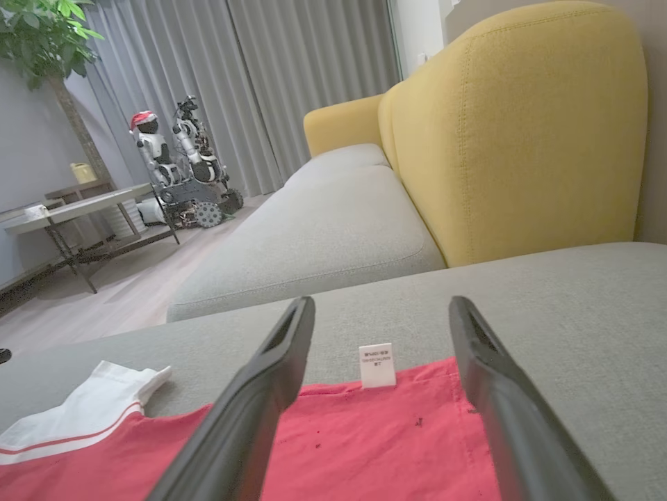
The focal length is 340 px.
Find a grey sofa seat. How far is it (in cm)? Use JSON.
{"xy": [665, 348], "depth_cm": 26.1}
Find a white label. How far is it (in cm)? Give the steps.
Location: (375, 355)
Endpoints: (374, 345), (379, 386)
Size in pixels = sqrt((379 - 374)^2 + (386 - 345)^2) = 41 px
True size: about 3.5 cm
Distance from the camera = focal length * true size / size in pixels = 340 * 3.5 / 41 = 29.0 cm
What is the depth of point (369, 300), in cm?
42.1
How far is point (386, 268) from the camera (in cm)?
63.4
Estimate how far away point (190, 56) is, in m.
3.136
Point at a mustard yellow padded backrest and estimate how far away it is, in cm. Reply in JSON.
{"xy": [514, 117], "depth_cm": 48.3}
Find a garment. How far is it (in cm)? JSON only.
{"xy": [388, 442], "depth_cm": 23.1}
